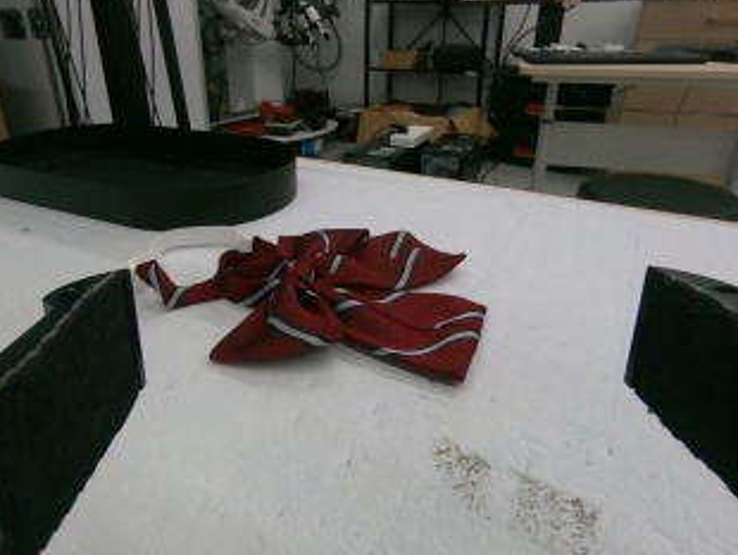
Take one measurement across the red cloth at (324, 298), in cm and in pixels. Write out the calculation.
Physical span ~ 16.0 cm
Endpoints: (152, 285), (484, 310)
Span in pixels = sqrt((484 - 152)**2 + (310 - 285)**2) = 333 px
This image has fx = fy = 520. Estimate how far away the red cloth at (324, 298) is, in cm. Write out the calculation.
Distance from the camera = focal length * physical span / span in pixels = 520 * 16.0 / 333 = 25.0 cm
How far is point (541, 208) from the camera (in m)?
0.379
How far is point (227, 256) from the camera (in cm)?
27.2
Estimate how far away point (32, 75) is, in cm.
208.0
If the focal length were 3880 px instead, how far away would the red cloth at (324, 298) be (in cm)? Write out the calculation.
Distance from the camera = focal length * physical span / span in pixels = 3880 * 16.0 / 333 = 186.4 cm
